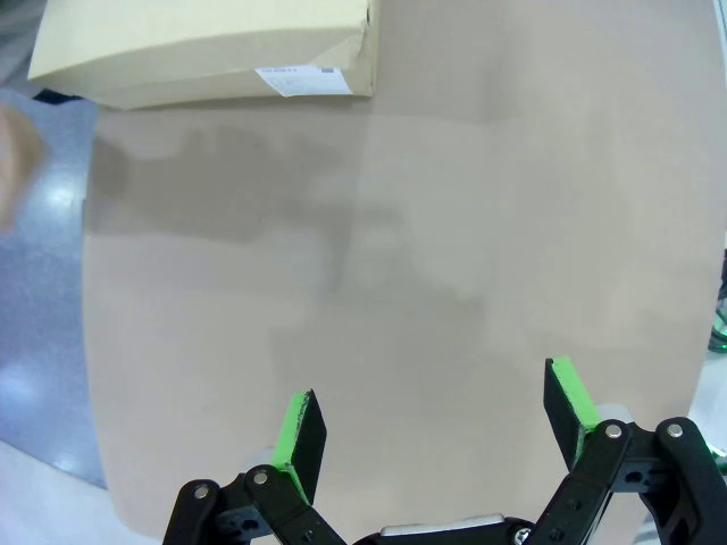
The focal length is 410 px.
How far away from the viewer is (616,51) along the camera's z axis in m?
0.274

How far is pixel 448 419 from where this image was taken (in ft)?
1.060

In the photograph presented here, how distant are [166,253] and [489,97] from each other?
28.4cm

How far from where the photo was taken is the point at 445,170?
0.295 meters

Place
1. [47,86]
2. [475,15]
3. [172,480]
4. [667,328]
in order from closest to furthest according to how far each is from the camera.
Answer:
[47,86] → [475,15] → [667,328] → [172,480]

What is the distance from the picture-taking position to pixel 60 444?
4.562 feet

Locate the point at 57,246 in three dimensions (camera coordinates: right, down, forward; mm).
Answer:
(-1162, -122, 1250)

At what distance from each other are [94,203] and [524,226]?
1.183ft

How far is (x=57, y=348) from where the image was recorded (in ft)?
4.309

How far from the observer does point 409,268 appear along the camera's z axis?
306mm

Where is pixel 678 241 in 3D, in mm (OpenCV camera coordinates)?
(283, -34, 296)

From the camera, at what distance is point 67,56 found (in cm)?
16.8

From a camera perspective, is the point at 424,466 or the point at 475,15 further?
the point at 424,466

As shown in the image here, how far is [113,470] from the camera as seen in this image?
0.343 metres

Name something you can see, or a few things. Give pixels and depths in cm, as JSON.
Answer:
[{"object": "small white label", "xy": [302, 80], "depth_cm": 22.9}, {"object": "tan cardboard shoebox", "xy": [205, 51], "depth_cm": 18.5}]

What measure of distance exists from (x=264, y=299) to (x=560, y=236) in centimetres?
23.7

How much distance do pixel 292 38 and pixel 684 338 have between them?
1.329ft

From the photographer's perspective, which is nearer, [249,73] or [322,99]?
[249,73]
